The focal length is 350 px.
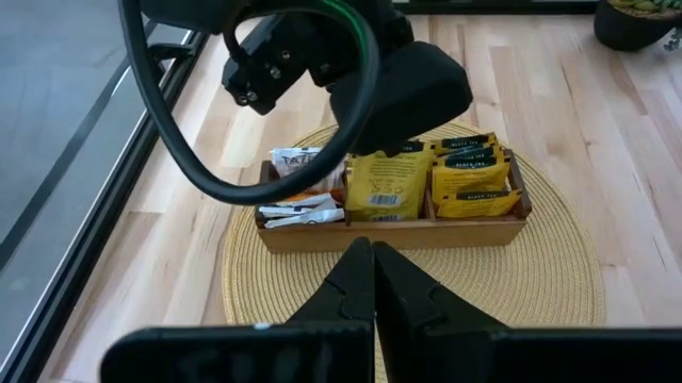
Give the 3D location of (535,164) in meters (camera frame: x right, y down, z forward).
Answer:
(0.221, -0.035, 0.395)

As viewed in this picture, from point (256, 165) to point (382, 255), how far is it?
35.0cm

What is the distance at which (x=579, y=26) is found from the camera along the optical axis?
525 mm

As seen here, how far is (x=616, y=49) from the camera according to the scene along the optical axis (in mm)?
491

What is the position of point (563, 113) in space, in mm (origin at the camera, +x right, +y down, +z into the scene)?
(279, -104, 434)

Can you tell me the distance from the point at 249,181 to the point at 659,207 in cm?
44.4

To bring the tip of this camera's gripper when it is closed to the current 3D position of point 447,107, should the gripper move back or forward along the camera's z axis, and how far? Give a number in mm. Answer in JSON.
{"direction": "forward", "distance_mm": 49}

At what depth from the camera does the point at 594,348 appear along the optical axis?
0.037 meters

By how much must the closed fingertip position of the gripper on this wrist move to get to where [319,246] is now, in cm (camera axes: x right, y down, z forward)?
(-3.4, 3.1, 23.0)

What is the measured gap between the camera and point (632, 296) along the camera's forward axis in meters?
0.312

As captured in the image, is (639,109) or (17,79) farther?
(17,79)

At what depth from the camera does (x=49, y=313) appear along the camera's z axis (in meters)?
0.325

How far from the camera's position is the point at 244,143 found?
1.440 feet

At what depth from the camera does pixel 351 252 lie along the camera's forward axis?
0.307ft

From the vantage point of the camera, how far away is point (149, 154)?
0.436 m

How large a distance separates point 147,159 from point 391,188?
31.9cm

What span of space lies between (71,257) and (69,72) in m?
2.264

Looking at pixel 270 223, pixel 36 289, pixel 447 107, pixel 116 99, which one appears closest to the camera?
pixel 447 107

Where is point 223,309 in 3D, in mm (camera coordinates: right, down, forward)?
(-115, 109, 328)

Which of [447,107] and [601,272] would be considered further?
[601,272]

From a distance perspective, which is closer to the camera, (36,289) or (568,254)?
(568,254)

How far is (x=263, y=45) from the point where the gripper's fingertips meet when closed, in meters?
0.137

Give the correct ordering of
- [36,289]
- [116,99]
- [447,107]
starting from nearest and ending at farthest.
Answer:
[447,107]
[36,289]
[116,99]

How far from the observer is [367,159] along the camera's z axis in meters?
0.305

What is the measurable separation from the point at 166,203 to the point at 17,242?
155.2cm

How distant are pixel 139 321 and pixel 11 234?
1.644m

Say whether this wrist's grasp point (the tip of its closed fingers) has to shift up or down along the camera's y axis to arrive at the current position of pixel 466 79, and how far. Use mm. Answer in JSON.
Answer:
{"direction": "up", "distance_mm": 71}
